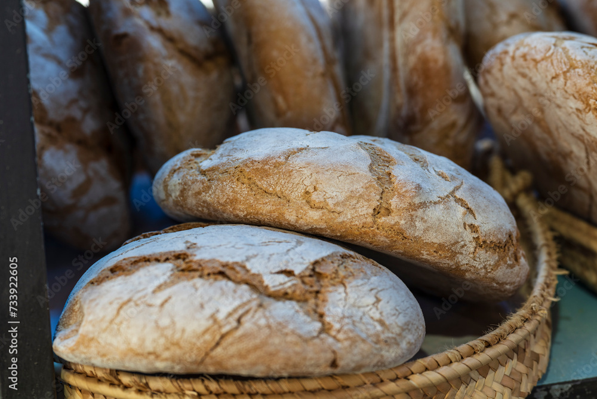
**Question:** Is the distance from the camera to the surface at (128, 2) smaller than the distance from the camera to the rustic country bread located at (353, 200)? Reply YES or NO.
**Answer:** NO

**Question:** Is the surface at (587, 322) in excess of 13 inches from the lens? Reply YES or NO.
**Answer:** YES

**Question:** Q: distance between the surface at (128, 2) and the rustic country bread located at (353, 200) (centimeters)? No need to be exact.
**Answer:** 37

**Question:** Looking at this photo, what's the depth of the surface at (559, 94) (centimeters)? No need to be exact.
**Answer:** 59

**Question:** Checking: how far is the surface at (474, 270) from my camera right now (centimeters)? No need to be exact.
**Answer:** 50

